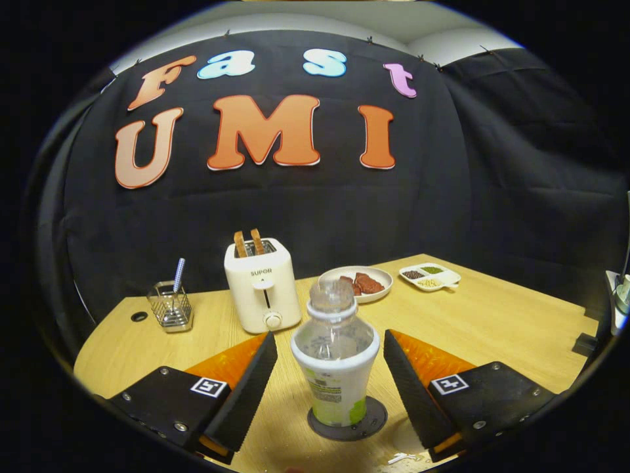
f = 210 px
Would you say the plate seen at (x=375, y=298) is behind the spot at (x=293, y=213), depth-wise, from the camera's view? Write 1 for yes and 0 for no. 0
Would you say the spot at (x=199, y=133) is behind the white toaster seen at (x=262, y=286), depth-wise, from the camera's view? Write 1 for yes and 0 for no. 1
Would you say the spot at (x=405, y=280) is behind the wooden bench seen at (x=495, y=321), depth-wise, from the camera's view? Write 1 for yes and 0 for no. 1
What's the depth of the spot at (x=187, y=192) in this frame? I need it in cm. 52.2cm or so.
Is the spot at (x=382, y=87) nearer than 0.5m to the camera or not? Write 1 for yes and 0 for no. 0
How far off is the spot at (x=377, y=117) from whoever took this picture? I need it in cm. 65.5cm, roughly.
